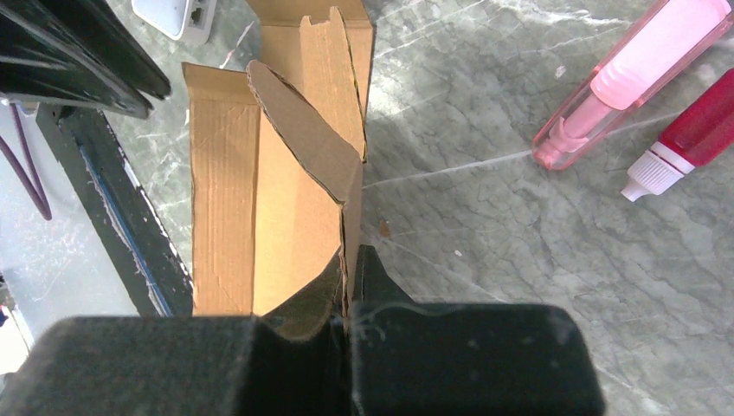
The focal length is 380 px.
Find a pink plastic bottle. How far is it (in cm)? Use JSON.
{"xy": [681, 25], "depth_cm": 14.2}
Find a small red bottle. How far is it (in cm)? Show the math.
Pixel: (697, 136)
Edge pixels: (671, 124), (707, 163)
Size in the image = sqrt((707 - 671)**2 + (163 - 124)**2) = 53 px
True size ~ 2.0 cm
Depth = focal length * true size / size in the image = 380 * 2.0 / 53 = 14.3 cm
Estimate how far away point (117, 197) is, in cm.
40.3
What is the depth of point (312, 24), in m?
0.238
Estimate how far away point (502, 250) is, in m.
0.207
